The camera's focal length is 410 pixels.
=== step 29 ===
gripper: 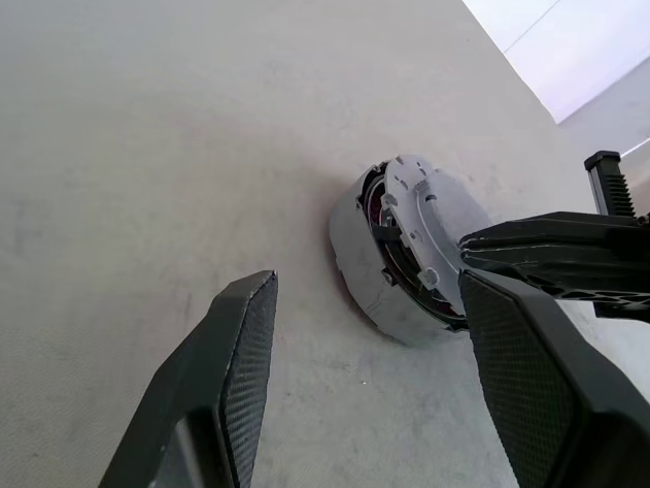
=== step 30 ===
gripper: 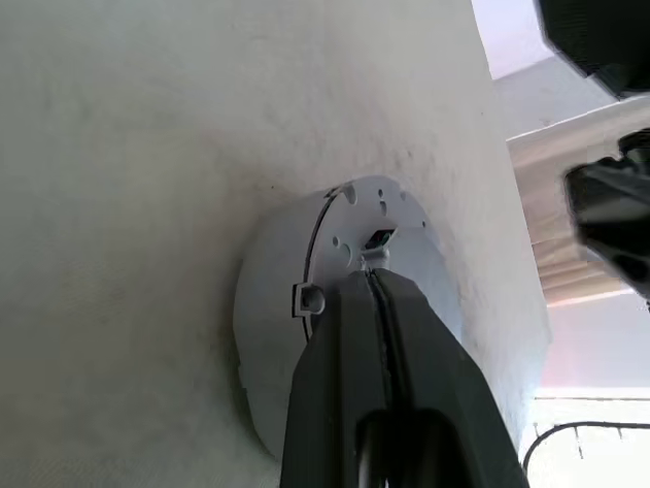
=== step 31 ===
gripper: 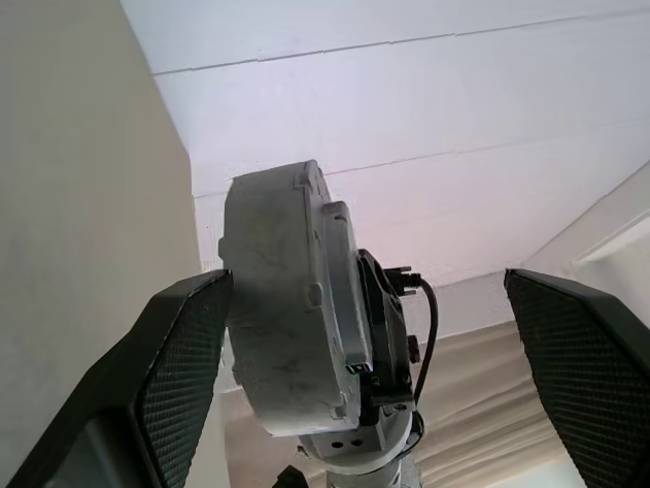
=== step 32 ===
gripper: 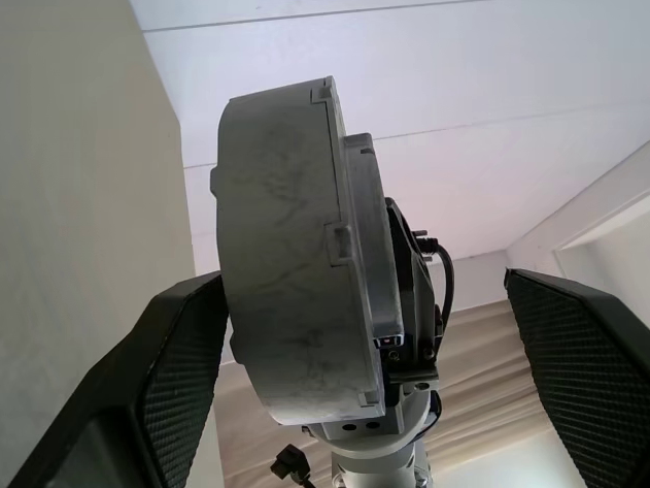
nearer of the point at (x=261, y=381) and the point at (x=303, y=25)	The point at (x=261, y=381)
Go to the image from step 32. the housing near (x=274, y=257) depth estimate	3.4 inches
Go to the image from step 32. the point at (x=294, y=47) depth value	20.9 inches
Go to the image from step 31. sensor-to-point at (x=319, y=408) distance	4.4 inches
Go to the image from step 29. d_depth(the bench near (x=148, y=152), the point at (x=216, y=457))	3.9 inches
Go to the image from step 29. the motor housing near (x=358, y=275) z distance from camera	6.8 inches
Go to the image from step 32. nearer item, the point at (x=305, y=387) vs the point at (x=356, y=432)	The point at (x=305, y=387)
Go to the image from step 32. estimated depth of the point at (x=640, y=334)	2.6 inches
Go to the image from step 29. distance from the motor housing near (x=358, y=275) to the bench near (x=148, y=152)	3.9 inches
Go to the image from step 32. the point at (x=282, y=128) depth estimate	3.7 inches
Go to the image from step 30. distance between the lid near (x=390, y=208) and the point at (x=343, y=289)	2.3 inches
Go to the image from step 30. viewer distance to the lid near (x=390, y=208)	5.3 inches
